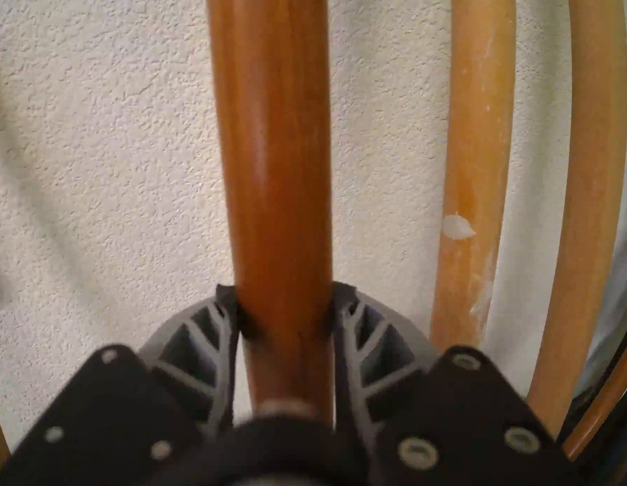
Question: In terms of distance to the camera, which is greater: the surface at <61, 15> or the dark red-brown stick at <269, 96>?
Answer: the surface at <61, 15>

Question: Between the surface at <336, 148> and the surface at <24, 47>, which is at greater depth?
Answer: the surface at <336, 148>

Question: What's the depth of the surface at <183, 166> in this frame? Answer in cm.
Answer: 19.2 centimetres

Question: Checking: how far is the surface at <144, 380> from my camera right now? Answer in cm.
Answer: 7.2 centimetres

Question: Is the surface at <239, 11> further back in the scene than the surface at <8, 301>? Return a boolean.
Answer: false

